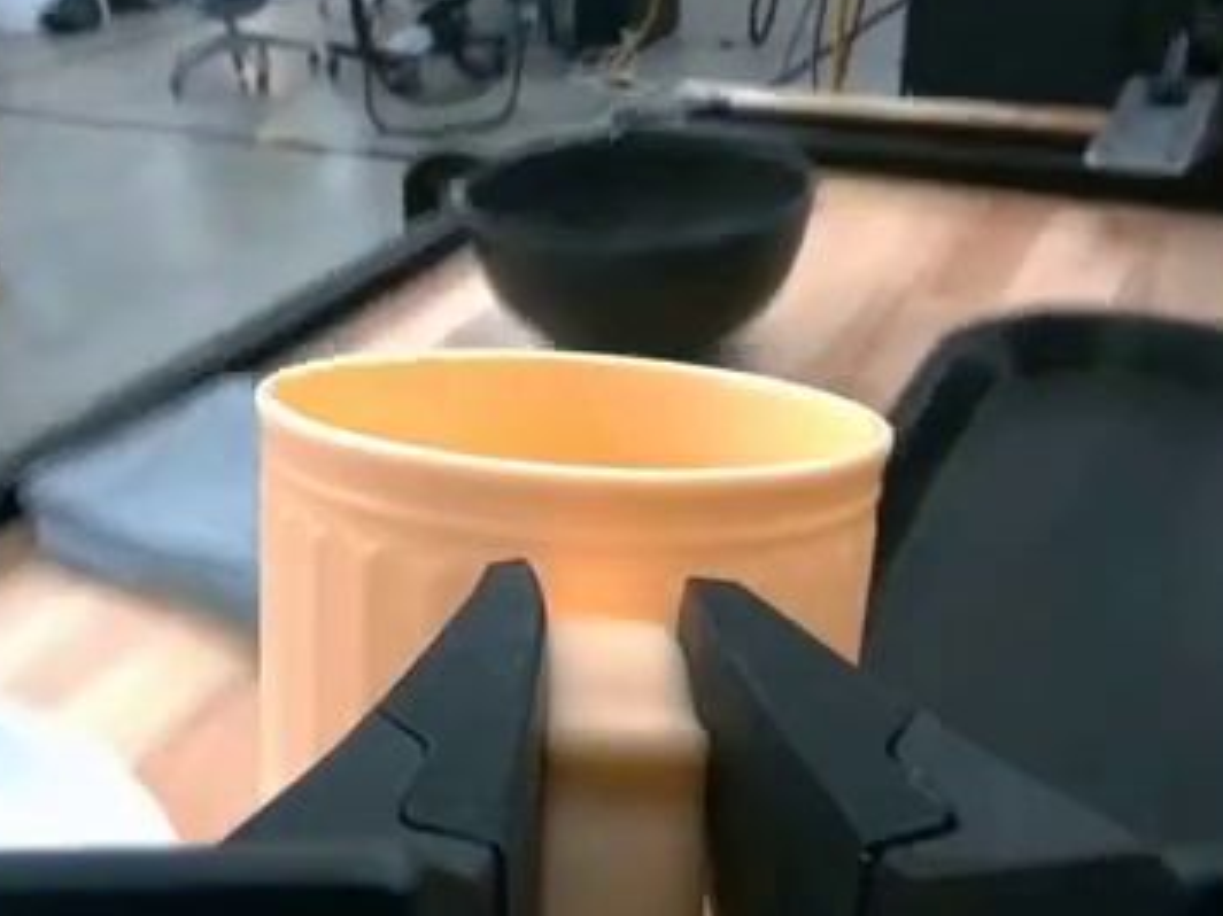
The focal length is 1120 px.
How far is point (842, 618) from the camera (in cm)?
13.7
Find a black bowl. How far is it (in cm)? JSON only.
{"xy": [701, 201], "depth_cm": 52.6}
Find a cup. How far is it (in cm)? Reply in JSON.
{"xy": [642, 428], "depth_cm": 18.5}
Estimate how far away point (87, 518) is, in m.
0.39
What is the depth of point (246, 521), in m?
0.39
